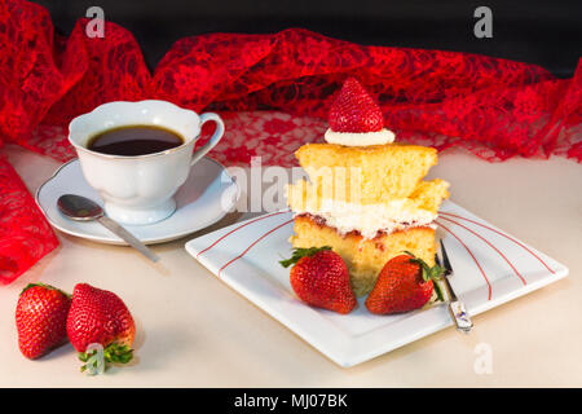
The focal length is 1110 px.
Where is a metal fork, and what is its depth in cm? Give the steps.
Position in the image: (452, 296)
Edges: (440, 241), (464, 333)
Apparent size = √((464 - 440)² + (333 - 241)²) = 95 px
Real size ≈ 5.9 cm
Distance = focal length × real size / apparent size = 1110 × 5.9 / 95 = 68.9 cm
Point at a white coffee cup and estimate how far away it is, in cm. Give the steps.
Position in the image: (140, 172)
Edges: (89, 184), (220, 119)
Apparent size = √((220 - 89)² + (184 - 119)²) = 146 px
Real size ≈ 10.5 cm
Distance = focal length × real size / apparent size = 1110 × 10.5 / 146 = 79.8 cm
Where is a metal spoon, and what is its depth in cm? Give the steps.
Position in the image: (97, 214)
Edges: (60, 197), (158, 256)
Apparent size = √((158 - 60)² + (256 - 197)²) = 114 px
Real size ≈ 8.4 cm
Distance = focal length × real size / apparent size = 1110 × 8.4 / 114 = 81.8 cm
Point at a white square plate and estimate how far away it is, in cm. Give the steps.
Position in the image: (362, 329)
Edges: (199, 261), (567, 272)
Apparent size = √((567 - 199)² + (272 - 261)²) = 368 px
Real size ≈ 24.6 cm
Distance = focal length × real size / apparent size = 1110 × 24.6 / 368 = 74.2 cm
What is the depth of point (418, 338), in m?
0.687
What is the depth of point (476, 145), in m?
0.957
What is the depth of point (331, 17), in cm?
100.5
